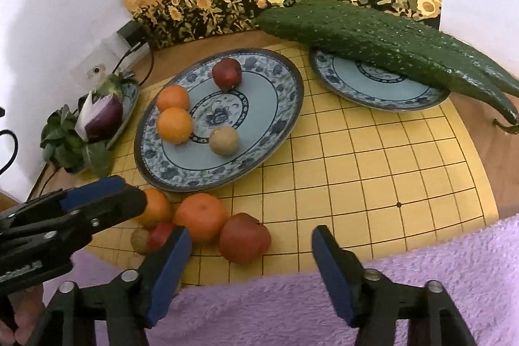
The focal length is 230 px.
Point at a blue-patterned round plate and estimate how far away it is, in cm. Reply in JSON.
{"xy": [372, 87], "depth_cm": 17.5}
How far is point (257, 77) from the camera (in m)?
0.223
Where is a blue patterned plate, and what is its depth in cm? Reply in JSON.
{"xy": [263, 107], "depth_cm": 20.0}
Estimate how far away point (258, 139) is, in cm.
18.3
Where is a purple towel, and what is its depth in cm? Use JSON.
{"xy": [269, 340], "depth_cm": 10.7}
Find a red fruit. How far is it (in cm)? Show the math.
Position in the image: (227, 70)
Edge pixels: (214, 81), (240, 65)
Apparent size = √((240 − 214)² + (81 − 65)²) = 31 px
Physical size ≈ 2.9 cm
Distance = focal length × physical size ÷ apparent size = 230 × 2.9 ÷ 31 = 21.5 cm
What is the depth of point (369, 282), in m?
0.066
